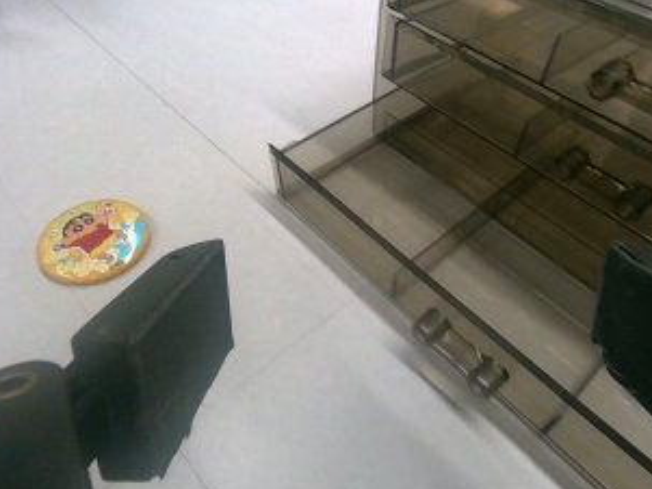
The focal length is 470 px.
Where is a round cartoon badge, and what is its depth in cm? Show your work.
Position in the image: (94, 241)
Edge pixels: (40, 241), (148, 241)
Size in pixels = 148 - 40 = 108 px
Actual size: about 4.3 cm
Depth = focal length * actual size / size in pixels = 470 * 4.3 / 108 = 18.7 cm
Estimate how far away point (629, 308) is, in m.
0.085
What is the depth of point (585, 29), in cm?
14.5
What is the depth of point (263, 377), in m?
0.166
